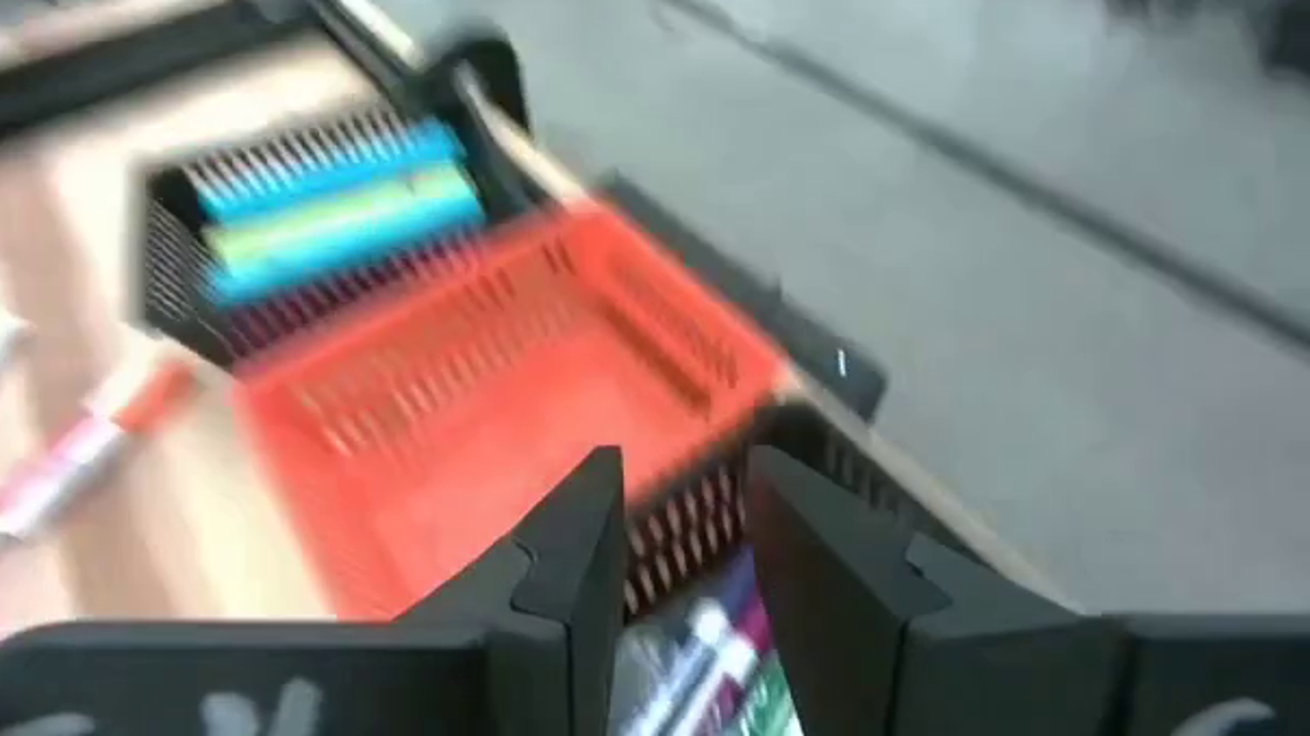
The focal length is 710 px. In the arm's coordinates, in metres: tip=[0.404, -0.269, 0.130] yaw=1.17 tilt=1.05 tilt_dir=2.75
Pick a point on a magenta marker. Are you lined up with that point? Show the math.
Magenta marker: pixel (713, 702)
Going straight down, the gripper lands at: (657, 683)
Offset right in the image ≈ 0.016 m
Offset up in the image ≈ -0.006 m
Image right, in the arm's axes = (cos(yaw), sin(yaw)) = (cos(1.17), sin(1.17)) = (0.390, 0.921)
Image up, in the arm's axes = (-sin(yaw), cos(yaw)) = (-0.921, 0.390)
Move = offset right × image right + offset up × image up = 0.016 × (0.390, 0.921) + (-0.006) × (-0.921, 0.390) = (0.012, 0.012) m
Goal = tip + move = (0.404, -0.269) + (0.012, 0.012) = (0.416, -0.257) m
Length of the move = √(0.012² + 0.012²) = 0.017 m
Lined up (within 0.02 m)? 0.017 < 0.02, so yes
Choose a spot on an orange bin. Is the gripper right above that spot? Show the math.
Orange bin: pixel (429, 411)
Going straight down, the gripper lands at: (657, 683)
Offset right in the image ≈ -0.088 m
Offset up in the image ≈ 0.105 m
Image right, in the arm's axes = (cos(yaw), sin(yaw)) = (cos(1.17), sin(1.17)) = (0.390, 0.921)
Image up, in the arm's axes = (-sin(yaw), cos(yaw)) = (-0.921, 0.390)
Move = offset right × image right + offset up × image up = -0.088 × (0.390, 0.921) + 0.105 × (-0.921, 0.390) = (-0.131, -0.040) m
Goal = tip + move = (0.404, -0.269) + (-0.131, -0.040) = (0.273, -0.309) m
Length of the move = √((-0.131)² + (-0.040)²) = 0.137 m
Lined up (within 0.02 m)? 0.137 ≥ 0.02, so no
